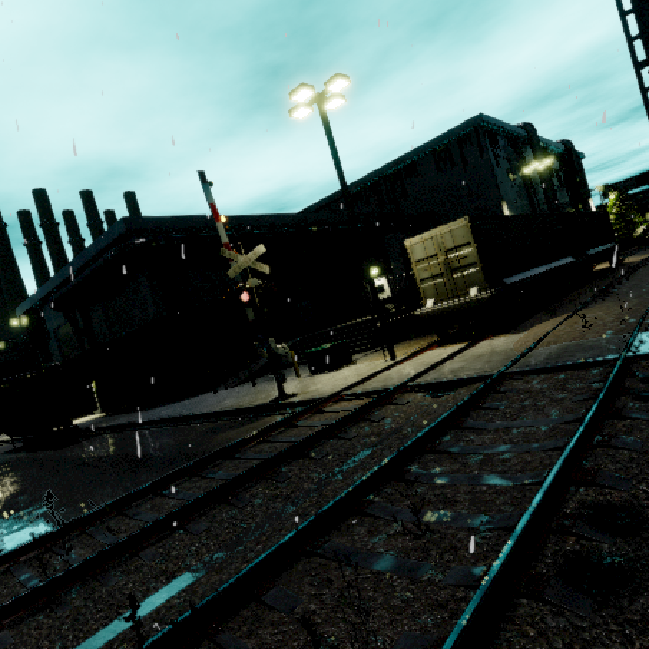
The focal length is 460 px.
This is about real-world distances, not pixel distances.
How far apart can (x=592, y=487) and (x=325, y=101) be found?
1596 centimetres

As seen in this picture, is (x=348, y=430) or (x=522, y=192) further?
(x=522, y=192)

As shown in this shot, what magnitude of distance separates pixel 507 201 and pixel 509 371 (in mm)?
39859

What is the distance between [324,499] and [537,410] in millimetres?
3577

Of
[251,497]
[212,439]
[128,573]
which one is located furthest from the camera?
[212,439]

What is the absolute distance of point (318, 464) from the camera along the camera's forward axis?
753cm

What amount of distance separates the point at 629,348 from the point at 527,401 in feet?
8.36

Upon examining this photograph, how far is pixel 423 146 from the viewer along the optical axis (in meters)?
44.8

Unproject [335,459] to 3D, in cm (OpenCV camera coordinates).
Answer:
(18, 227, 767)

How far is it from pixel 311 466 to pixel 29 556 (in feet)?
14.9

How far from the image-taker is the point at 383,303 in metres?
24.1

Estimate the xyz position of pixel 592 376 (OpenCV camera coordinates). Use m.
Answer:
(4.54, 0.89, 8.09)

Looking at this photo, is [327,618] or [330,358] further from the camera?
[330,358]

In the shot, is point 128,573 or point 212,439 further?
point 212,439

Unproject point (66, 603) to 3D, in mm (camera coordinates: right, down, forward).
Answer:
(-2821, 3056, 4761)

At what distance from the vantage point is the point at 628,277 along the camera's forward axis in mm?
22847

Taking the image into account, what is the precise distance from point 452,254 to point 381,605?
14532 millimetres

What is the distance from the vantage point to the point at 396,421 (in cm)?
905

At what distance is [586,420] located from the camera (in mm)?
5512

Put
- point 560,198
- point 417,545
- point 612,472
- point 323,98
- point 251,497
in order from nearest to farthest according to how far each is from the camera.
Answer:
point 417,545 < point 612,472 < point 251,497 < point 323,98 < point 560,198

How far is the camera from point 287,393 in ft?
52.1

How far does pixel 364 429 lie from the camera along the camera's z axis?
8911 mm

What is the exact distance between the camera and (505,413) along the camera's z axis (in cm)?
744
